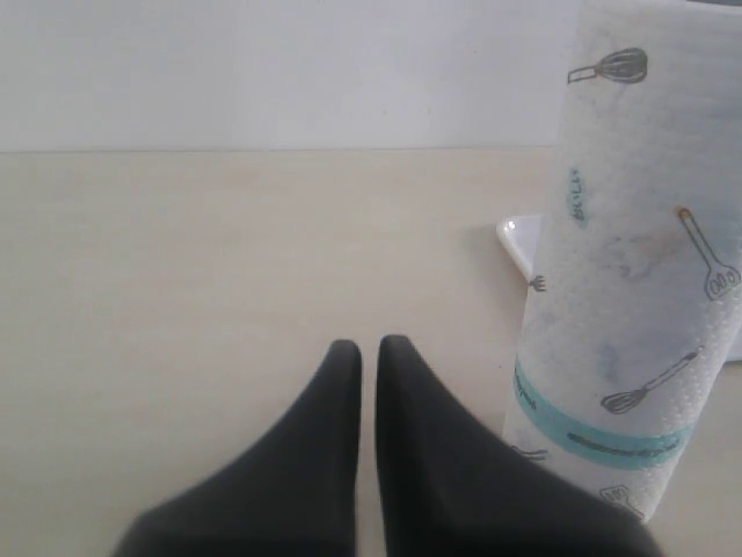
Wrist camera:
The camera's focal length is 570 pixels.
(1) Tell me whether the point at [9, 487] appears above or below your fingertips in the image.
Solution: Below.
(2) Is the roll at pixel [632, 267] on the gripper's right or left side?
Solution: Right.
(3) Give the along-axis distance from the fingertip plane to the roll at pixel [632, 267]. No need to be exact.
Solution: About 8 centimetres.
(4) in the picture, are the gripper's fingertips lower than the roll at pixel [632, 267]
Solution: Yes.
